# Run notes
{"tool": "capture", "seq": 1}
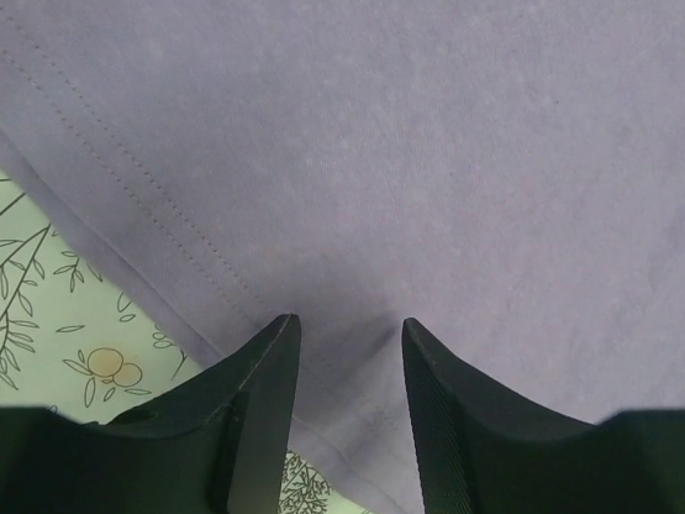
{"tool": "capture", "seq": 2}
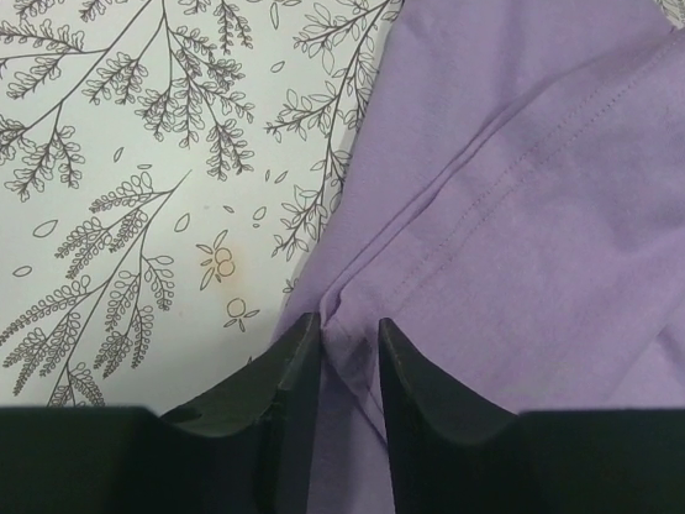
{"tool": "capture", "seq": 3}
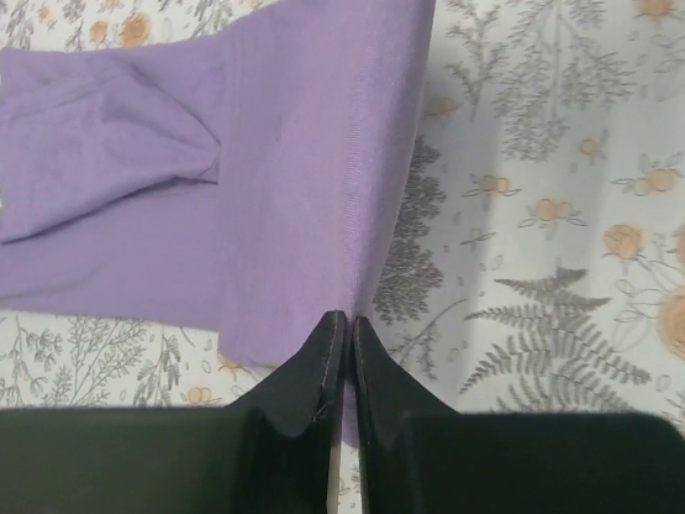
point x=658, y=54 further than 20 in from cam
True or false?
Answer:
false
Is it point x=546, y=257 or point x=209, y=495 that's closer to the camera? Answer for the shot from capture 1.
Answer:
point x=209, y=495
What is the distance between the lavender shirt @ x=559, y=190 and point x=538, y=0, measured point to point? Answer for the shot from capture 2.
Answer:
3.0 in
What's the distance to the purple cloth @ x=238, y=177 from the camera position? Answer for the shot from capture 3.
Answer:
13.0 in
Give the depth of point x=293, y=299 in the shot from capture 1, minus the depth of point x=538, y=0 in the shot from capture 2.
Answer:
-1.4 in
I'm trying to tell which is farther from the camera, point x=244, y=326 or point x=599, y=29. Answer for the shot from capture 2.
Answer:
point x=599, y=29
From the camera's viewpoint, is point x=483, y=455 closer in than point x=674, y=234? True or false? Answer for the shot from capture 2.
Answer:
true
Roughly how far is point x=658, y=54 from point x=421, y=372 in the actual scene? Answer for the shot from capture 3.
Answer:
8.9 in
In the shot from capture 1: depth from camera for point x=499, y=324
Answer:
6.6 in
